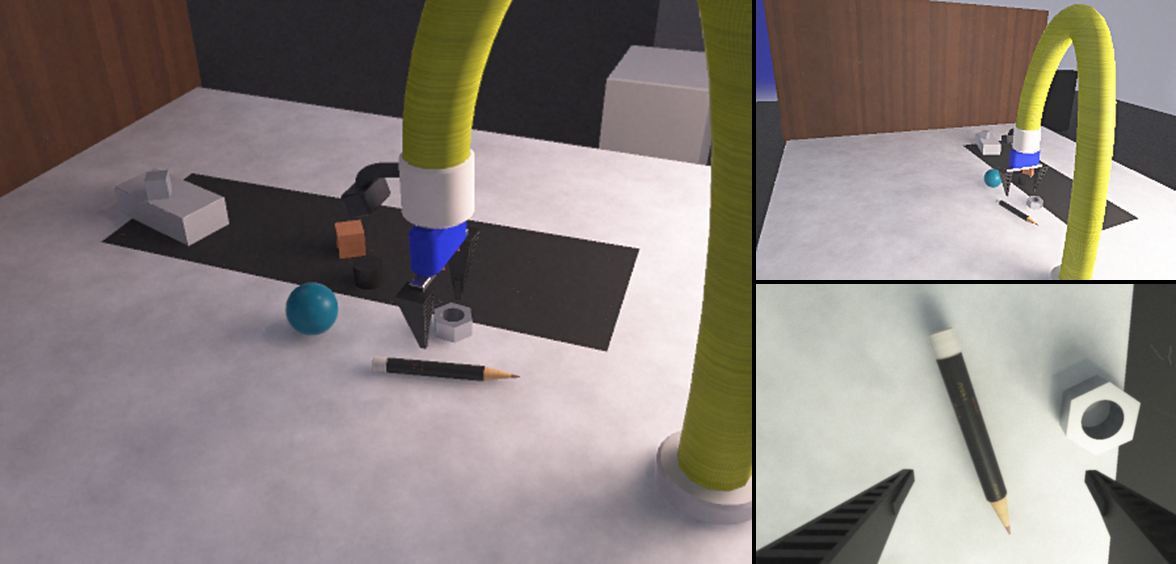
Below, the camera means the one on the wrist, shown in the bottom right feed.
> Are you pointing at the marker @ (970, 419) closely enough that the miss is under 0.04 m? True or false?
True.
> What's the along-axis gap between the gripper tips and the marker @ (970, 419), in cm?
About 4.1 cm.
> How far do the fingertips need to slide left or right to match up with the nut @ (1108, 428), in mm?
66 mm right.
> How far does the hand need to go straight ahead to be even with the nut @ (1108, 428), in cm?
About 4.6 cm.
